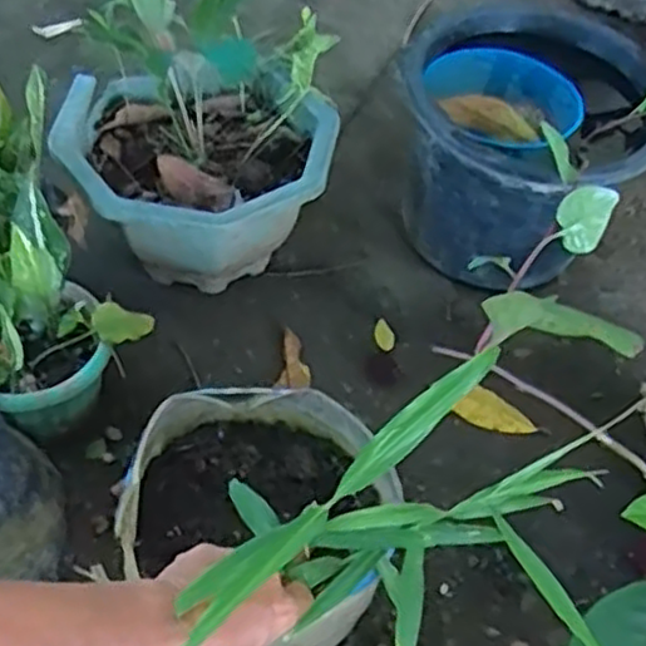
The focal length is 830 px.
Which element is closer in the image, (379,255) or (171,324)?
(171,324)

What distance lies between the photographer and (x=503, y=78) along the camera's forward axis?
86.6cm

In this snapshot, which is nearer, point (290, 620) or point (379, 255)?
point (290, 620)

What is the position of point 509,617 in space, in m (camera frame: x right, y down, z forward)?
(0.158, 0.250, 0.709)

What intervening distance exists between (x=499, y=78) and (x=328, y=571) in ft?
1.837

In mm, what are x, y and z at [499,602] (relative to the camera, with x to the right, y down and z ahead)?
(151, 239, 716)

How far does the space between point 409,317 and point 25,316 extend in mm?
413

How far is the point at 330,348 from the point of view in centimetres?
86.6

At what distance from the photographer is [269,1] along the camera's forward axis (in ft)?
4.254

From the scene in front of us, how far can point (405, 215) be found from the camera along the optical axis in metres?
0.959

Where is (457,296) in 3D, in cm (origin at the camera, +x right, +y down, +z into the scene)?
(15.0, -2.9, 94.3)

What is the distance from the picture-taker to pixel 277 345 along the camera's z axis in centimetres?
85.7

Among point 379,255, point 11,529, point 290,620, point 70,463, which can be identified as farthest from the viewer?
point 379,255

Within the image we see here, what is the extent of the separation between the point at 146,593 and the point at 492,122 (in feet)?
1.941

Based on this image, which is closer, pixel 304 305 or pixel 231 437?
pixel 231 437

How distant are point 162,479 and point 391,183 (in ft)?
1.791

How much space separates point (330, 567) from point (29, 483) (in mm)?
244

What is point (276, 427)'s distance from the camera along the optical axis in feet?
2.215

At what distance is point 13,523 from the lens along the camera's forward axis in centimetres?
61.1

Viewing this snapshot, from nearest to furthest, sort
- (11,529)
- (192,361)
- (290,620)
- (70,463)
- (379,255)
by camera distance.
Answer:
(290,620)
(11,529)
(70,463)
(192,361)
(379,255)

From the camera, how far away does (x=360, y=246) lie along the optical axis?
95.8 centimetres

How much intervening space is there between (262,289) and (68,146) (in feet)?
0.803

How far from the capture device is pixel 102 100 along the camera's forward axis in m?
0.854
